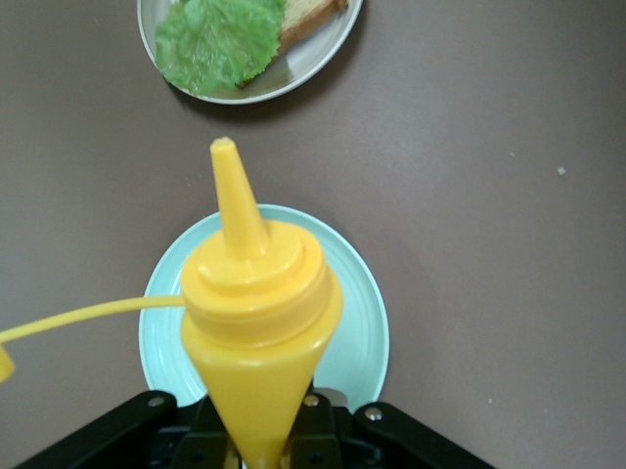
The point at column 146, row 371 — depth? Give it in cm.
30 cm
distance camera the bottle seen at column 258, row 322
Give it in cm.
8 cm
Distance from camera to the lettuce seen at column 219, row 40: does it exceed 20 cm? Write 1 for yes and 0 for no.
1
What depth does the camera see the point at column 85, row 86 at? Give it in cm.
37 cm
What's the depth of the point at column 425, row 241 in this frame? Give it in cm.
29 cm
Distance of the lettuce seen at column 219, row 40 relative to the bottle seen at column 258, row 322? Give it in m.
0.28 m
